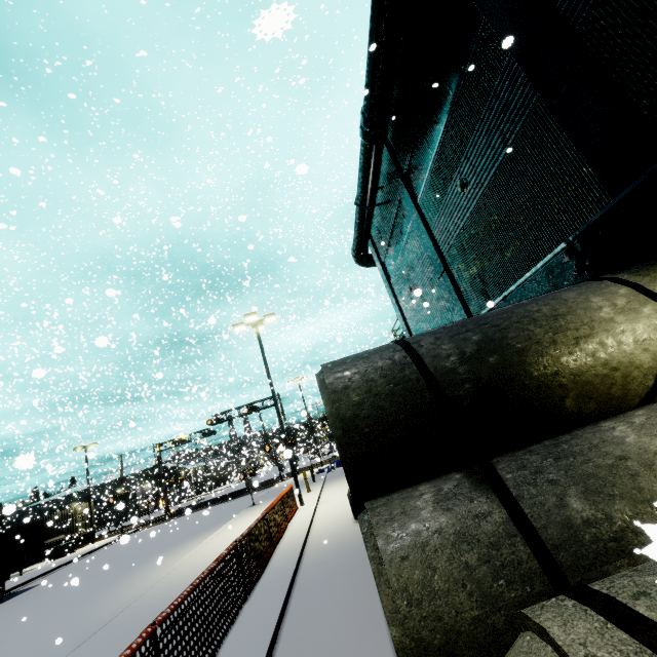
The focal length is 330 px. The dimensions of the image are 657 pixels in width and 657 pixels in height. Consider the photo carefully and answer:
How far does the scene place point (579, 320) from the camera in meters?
4.14

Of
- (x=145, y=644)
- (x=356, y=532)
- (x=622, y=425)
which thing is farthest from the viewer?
(x=356, y=532)

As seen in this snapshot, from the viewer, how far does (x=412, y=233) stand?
1628cm

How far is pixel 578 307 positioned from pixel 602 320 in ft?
1.00

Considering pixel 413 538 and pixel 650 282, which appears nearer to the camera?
pixel 413 538

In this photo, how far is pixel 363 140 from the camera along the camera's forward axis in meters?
13.8

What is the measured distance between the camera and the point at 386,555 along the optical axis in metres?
2.72

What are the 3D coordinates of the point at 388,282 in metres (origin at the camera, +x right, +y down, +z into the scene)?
(4.06, -3.09, 22.22)

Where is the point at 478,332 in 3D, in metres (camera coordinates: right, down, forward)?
(1.98, 0.05, 4.32)

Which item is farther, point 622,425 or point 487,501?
point 622,425

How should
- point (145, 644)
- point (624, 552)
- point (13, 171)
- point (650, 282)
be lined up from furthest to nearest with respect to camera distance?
point (13, 171), point (650, 282), point (145, 644), point (624, 552)

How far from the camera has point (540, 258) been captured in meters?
8.61

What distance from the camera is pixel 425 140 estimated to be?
41.5 ft

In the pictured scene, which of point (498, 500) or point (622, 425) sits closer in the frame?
point (498, 500)

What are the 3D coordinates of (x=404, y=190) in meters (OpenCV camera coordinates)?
(3.51, -6.33, 15.07)

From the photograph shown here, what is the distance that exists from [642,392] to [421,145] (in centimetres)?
1218

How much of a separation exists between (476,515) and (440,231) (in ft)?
40.6

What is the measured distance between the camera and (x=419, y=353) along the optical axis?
4215 millimetres

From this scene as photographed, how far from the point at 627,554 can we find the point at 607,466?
71 centimetres

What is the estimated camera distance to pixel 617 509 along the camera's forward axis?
263 centimetres

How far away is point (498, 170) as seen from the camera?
9.15m

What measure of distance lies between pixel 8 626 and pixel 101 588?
9.67 feet

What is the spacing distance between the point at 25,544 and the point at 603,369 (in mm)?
29913
